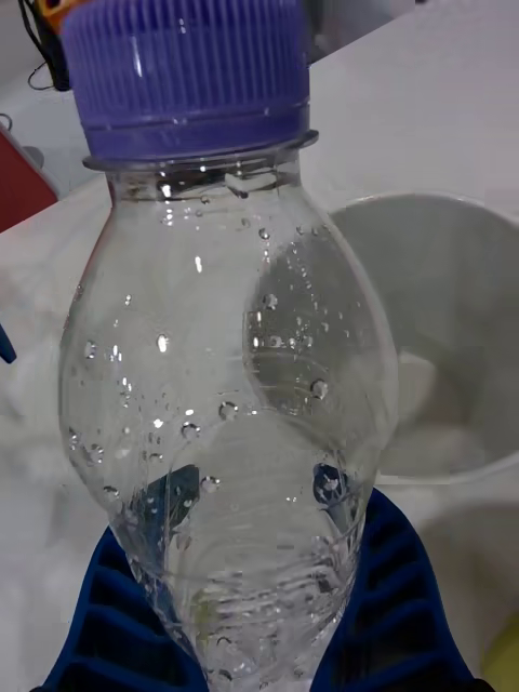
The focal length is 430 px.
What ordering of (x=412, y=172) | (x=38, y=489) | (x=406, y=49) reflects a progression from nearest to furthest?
(x=38, y=489) → (x=412, y=172) → (x=406, y=49)

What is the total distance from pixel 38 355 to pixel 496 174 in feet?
2.267

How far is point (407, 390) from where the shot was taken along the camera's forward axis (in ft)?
1.508

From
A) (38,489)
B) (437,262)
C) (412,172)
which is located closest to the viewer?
(437,262)

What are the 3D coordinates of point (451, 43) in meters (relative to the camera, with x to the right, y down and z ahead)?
(0.322, -0.502, 0.689)

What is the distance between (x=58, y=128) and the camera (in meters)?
2.278

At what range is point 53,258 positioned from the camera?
2.271 feet

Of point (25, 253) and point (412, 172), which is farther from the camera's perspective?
point (25, 253)

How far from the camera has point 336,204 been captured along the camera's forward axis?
1.980 ft

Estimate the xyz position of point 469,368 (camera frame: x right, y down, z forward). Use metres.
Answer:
(0.214, 0.019, 0.421)

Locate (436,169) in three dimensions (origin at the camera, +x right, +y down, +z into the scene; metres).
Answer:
(0.255, -0.254, 0.593)

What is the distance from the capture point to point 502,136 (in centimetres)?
59.0

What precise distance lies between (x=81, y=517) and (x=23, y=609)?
0.364ft

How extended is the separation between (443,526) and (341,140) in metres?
0.554

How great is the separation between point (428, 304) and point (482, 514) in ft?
0.693

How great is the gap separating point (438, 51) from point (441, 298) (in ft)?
1.814

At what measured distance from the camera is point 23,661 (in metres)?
0.446

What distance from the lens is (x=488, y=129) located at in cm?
60.1

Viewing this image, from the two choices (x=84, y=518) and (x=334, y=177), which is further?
(x=334, y=177)

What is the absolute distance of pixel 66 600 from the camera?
0.461 metres

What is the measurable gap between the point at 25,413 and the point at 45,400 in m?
0.034

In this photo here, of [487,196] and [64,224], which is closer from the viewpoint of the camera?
[487,196]

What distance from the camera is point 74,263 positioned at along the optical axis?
678 mm
